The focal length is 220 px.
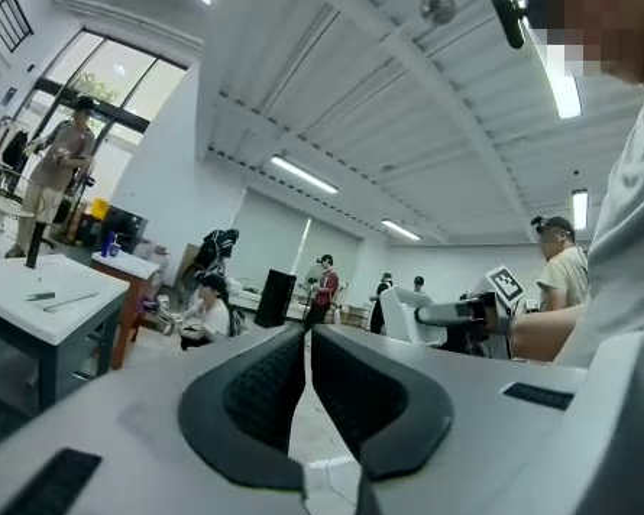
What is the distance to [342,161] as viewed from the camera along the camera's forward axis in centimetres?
315.7

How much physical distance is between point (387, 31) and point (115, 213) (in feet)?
13.631

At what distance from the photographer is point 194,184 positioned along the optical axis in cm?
381.6

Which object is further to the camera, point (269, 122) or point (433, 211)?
point (433, 211)

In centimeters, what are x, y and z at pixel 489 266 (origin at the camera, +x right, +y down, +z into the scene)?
(356.8, 31.8, 414.6)

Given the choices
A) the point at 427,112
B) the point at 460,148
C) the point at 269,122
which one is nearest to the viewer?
the point at 427,112

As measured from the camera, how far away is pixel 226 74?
177.3 centimetres

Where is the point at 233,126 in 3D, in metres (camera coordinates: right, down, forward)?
(-1.378, -2.027, 2.853)

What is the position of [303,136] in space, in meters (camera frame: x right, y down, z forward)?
(-0.248, -1.692, 2.755)

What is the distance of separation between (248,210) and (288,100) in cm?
291.3

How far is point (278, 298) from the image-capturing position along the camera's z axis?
13.577 feet

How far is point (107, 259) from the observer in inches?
43.89

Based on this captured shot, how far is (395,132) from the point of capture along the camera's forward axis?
2.221m

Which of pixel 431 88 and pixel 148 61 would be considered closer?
pixel 431 88

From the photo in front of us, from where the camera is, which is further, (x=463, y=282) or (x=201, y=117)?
(x=463, y=282)

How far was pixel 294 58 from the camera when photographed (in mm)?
1496

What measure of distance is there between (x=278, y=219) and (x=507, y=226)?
487.6 centimetres

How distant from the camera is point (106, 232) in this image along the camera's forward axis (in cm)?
247.5

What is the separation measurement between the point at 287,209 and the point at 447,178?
139.83 inches

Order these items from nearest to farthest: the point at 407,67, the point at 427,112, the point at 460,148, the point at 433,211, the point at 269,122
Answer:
the point at 407,67 < the point at 427,112 < the point at 460,148 < the point at 269,122 < the point at 433,211

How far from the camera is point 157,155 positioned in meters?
3.287

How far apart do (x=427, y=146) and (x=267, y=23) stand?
216.6 cm

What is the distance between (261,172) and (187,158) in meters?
1.647
